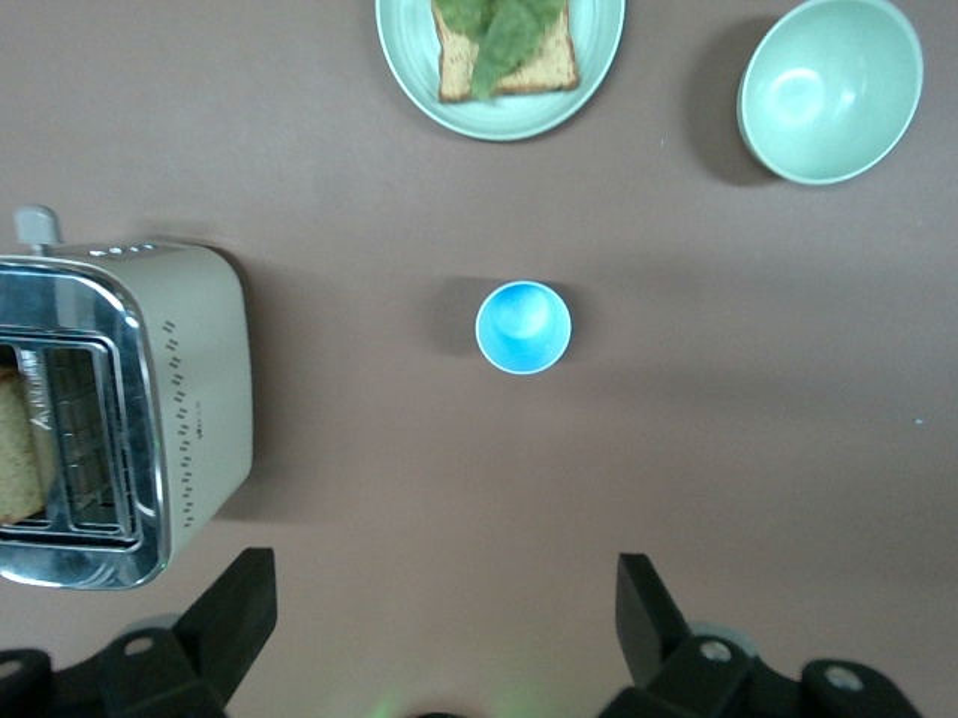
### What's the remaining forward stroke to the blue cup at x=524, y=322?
39.0cm

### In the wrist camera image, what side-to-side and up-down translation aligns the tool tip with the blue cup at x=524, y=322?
Right: 4.8cm, then up: 6.9cm

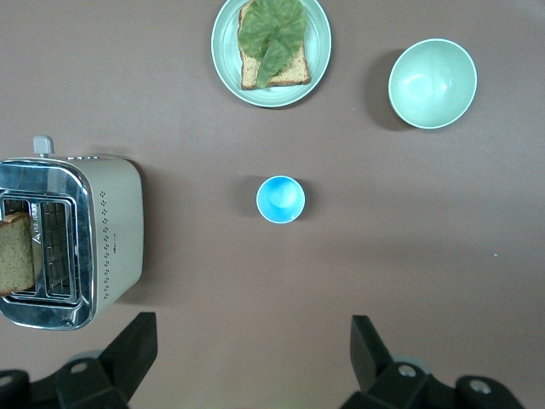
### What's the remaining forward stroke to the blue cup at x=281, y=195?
44.3cm

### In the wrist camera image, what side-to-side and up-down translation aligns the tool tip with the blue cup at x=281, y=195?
Right: 2.1cm, then up: 4.7cm

